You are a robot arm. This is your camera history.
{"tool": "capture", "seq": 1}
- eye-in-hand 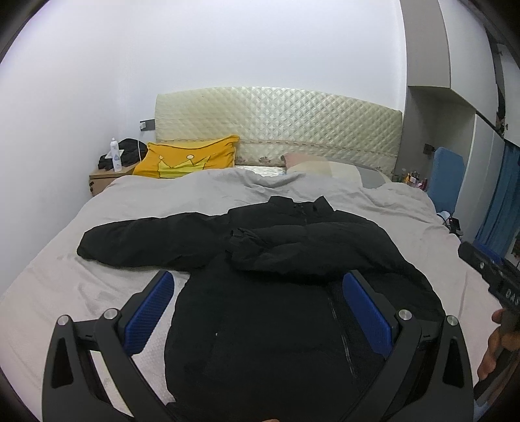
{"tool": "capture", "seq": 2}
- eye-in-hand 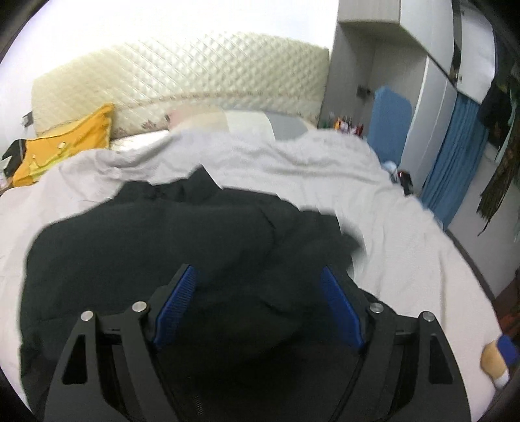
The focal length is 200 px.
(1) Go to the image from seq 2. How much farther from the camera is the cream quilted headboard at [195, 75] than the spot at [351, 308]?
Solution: 64.8cm
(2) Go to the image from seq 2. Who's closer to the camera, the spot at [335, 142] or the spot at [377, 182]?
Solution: the spot at [377, 182]
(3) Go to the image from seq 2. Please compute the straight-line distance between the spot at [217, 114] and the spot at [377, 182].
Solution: 62.5cm
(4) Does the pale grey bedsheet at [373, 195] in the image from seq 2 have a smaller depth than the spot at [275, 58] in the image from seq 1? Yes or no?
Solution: yes
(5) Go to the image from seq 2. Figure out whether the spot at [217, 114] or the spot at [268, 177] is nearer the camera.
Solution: the spot at [268, 177]
